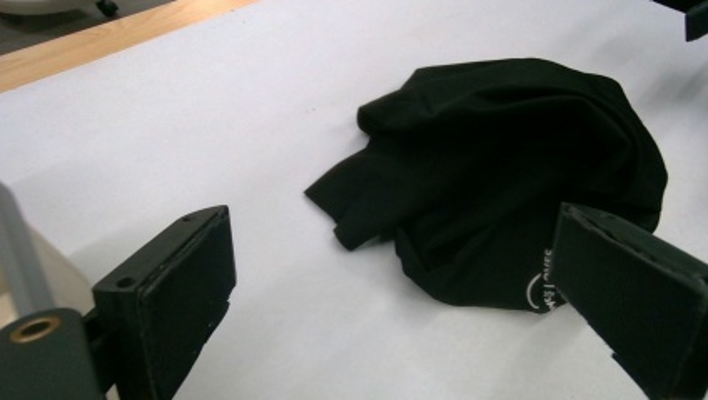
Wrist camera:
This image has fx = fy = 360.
1. between the spot at (244, 380) and the spot at (326, 79) which is further from camera
The spot at (326, 79)
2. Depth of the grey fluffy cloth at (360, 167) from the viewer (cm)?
This photo doesn't show any grey fluffy cloth.
3. What depth would a depth sensor at the camera report for the cloth at (503, 175) (cm)?
About 18.2 cm
